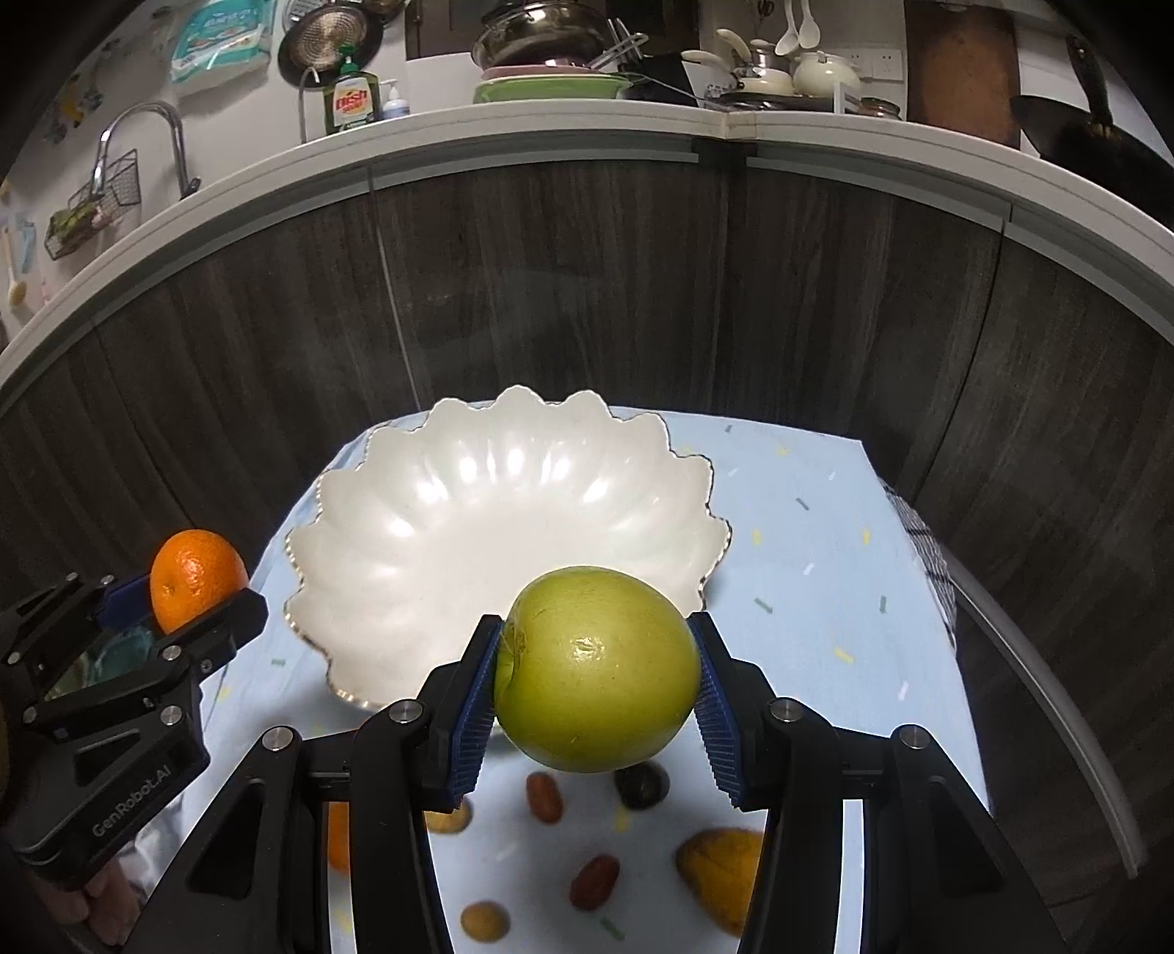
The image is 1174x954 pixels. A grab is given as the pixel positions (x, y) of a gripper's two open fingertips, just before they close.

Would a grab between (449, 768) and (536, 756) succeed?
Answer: No

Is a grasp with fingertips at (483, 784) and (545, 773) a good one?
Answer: No

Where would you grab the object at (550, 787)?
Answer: [[507, 805], [580, 787]]

